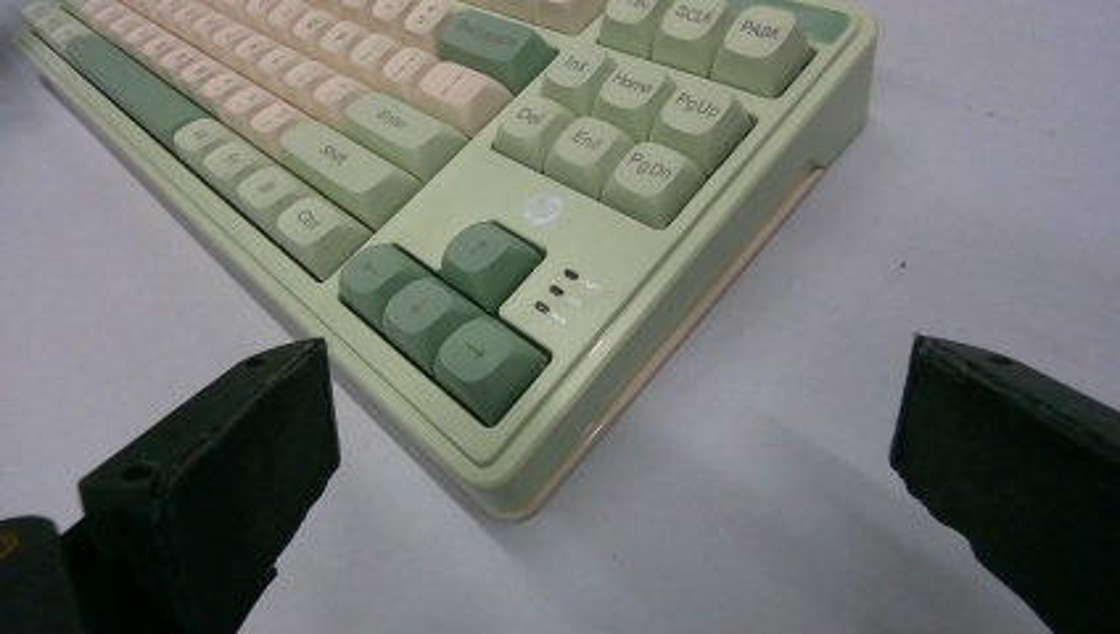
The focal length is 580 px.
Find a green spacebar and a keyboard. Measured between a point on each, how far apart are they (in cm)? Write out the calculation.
Green spacebar: pixel (146, 99), depth ≈ 20.8 cm
Keyboard: pixel (492, 178), depth ≈ 14.8 cm
Gap in the image plane ≈ 14.1 cm
Depth gap = 20.8 − 14.8 = 6.0 cm
Total distance = √(gap in the image plane² + depth gap²) = √(14.1² + 6.0²) = 15.3 cm
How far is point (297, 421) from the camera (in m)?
0.08
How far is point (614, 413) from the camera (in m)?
0.14
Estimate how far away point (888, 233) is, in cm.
15.4
